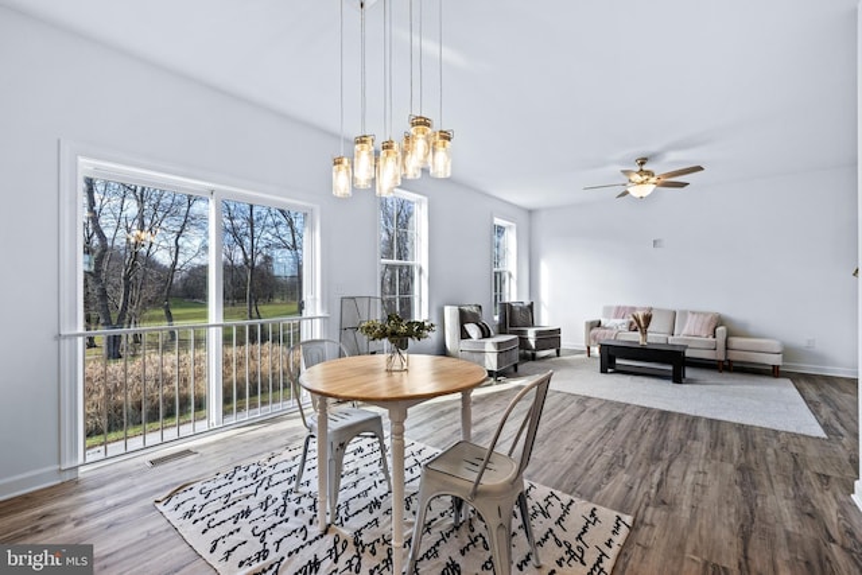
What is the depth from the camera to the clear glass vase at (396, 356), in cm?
214.8
